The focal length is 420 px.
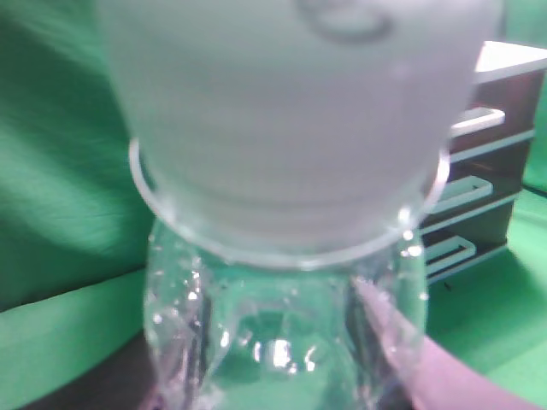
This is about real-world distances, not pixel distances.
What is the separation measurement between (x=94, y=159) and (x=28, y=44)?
0.509ft

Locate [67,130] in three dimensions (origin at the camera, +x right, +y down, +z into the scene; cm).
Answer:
(-26.1, -7.7, 53.8)

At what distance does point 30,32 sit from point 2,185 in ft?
0.62

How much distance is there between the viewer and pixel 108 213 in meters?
0.60

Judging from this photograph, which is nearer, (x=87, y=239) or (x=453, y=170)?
(x=453, y=170)

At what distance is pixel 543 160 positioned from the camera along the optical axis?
0.77 m

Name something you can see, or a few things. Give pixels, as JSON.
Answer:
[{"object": "water bottle", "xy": [281, 256]}]

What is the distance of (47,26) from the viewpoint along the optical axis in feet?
1.58

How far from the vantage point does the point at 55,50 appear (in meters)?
0.49

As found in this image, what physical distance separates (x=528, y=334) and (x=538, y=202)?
33.7 cm

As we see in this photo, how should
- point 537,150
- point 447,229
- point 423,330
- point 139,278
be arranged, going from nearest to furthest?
point 423,330, point 447,229, point 139,278, point 537,150

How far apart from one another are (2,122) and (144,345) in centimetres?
52.9

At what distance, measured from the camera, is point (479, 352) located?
0.49 meters

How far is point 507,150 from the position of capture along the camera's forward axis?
551mm

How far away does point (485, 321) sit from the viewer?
0.53m

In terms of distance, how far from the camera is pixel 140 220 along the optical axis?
630 mm

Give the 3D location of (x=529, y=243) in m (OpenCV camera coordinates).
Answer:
(0.397, 0.082, 0.657)

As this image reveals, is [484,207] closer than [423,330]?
No
